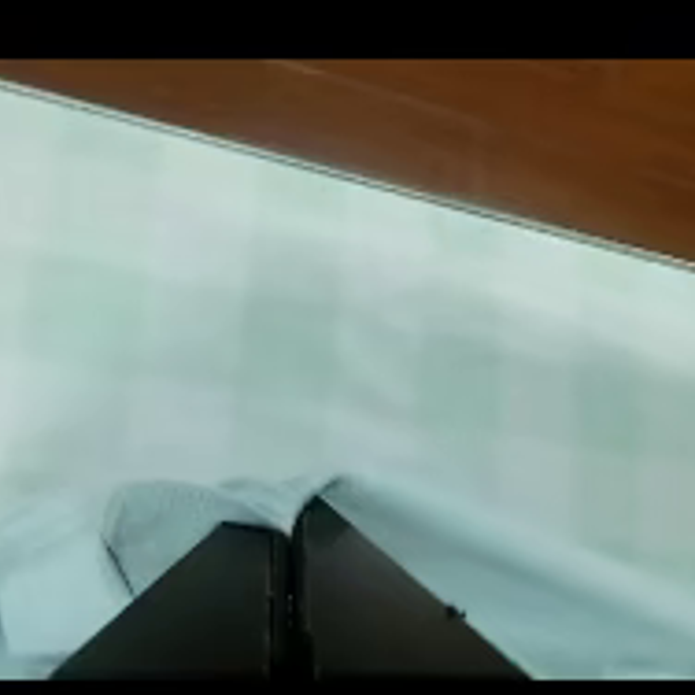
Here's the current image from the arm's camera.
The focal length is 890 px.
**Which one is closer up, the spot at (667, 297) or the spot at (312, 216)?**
That's the spot at (312, 216).

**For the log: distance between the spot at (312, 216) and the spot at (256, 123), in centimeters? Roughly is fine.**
My estimate is 4 cm.

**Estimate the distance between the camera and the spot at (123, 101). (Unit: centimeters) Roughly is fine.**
It's 33 cm away.

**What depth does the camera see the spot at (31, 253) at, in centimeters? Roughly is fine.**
Close to 31 cm.

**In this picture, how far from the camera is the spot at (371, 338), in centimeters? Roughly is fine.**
Approximately 36 cm.

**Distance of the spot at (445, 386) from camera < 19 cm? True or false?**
false

